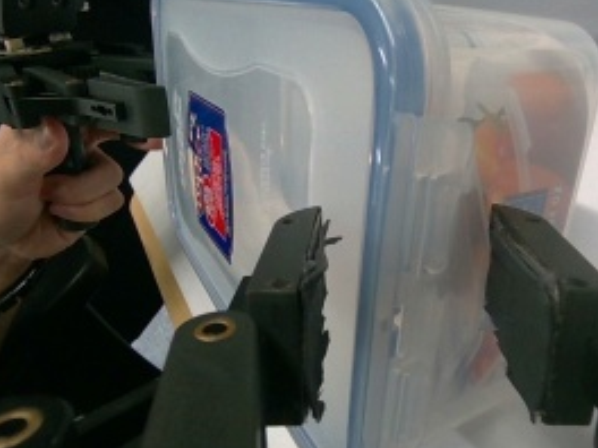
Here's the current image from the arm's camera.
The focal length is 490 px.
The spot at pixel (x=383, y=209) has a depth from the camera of 8.4 centimetres.
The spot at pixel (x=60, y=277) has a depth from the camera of 46.1 centimetres.
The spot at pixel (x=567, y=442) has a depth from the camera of 13.8 centimetres.
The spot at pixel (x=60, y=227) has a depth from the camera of 32.6 centimetres.
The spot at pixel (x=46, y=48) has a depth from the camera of 27.8 centimetres.
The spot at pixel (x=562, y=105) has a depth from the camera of 10.6 centimetres.
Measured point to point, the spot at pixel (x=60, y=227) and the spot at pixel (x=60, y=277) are 15.4 centimetres apart.
